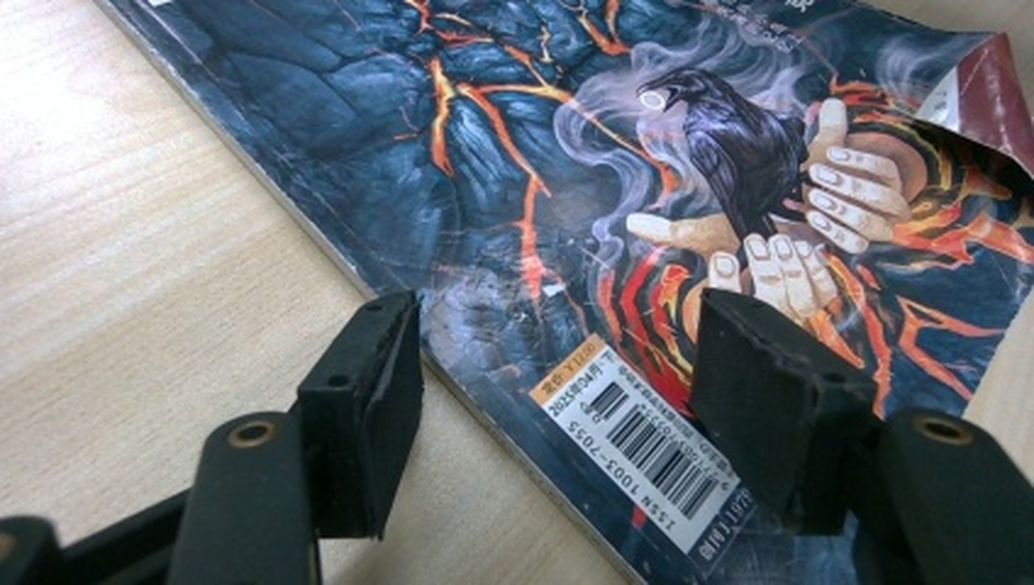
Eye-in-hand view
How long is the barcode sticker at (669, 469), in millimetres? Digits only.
36
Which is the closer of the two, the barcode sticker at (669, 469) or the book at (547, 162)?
barcode sticker
